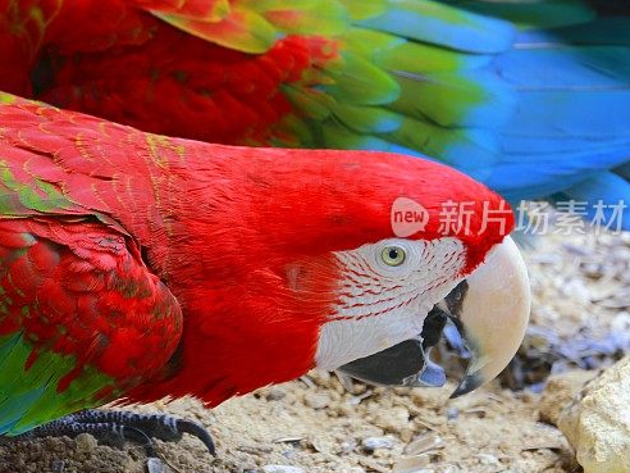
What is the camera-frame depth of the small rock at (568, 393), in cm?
336.3
